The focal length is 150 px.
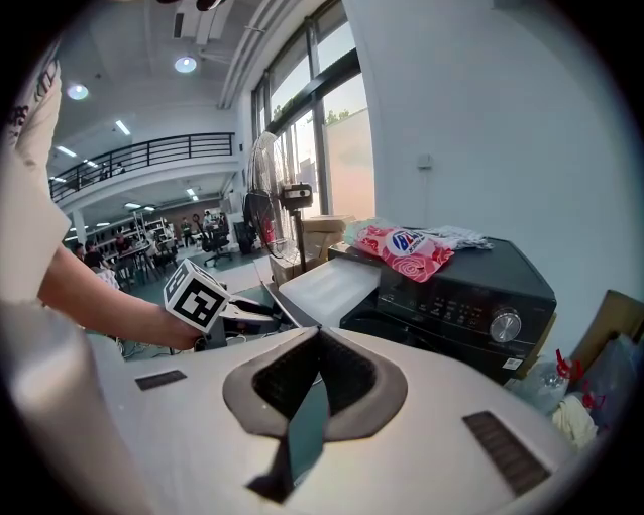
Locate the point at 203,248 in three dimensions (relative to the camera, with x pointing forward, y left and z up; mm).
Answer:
(2739, 2504, 174)

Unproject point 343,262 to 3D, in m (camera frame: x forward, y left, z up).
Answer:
(0.463, -0.066, -0.014)

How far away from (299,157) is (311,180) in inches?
19.85

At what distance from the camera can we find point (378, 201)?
107.3 centimetres

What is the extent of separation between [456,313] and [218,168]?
5.333m

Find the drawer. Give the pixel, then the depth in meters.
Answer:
(327, 287), 0.363 meters

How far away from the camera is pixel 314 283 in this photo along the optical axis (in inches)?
15.20

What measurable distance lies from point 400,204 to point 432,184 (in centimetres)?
25.3

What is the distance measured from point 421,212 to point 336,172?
1.220 metres

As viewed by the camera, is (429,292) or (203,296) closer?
(203,296)

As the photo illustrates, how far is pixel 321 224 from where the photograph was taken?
1544mm

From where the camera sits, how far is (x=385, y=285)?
35.6cm

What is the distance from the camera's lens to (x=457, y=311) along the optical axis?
23.4cm

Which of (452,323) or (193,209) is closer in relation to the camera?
(452,323)

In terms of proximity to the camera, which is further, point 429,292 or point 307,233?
point 307,233

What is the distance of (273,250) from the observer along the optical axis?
1721 millimetres

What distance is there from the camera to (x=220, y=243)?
2958mm

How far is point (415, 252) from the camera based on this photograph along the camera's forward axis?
12.94 inches

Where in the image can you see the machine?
(463, 293)
